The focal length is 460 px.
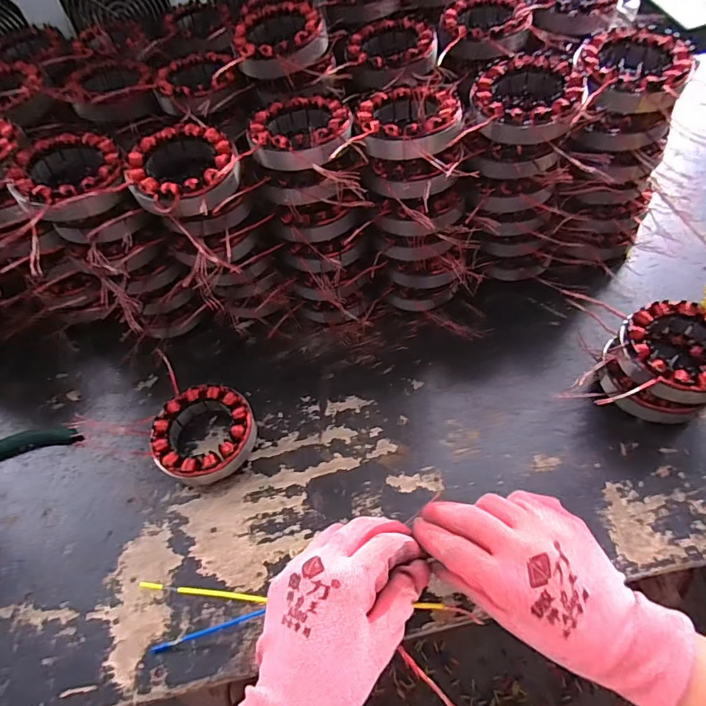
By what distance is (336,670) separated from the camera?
9.44 inches

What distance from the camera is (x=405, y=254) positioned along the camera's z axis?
1.401 ft

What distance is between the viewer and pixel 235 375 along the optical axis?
45.7 cm

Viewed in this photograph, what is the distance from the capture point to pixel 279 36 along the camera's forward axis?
43.5 cm

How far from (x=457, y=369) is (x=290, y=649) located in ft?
0.91

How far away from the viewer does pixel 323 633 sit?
0.24 meters

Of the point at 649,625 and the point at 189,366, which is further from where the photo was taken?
the point at 189,366

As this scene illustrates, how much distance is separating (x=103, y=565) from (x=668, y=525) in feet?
1.43

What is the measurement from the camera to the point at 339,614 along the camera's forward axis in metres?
0.25

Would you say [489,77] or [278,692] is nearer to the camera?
[278,692]

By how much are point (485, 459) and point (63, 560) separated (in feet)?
1.16

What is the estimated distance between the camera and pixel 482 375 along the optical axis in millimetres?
437

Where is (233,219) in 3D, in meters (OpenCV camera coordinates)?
(-0.102, -0.113, 0.387)

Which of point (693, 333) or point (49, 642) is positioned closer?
point (49, 642)

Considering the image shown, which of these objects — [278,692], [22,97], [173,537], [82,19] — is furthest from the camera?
[82,19]

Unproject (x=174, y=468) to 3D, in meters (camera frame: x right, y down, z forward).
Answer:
(-0.147, 0.095, 0.376)

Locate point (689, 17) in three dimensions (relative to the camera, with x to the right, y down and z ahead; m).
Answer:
(0.577, -0.575, 0.781)

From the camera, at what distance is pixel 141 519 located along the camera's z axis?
379mm

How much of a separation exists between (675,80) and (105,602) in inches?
23.07

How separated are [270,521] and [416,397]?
169 millimetres

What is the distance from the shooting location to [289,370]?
18.01 inches

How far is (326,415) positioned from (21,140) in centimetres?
34.5

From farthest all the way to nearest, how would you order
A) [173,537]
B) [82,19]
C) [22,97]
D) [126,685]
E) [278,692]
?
[82,19]
[22,97]
[173,537]
[126,685]
[278,692]
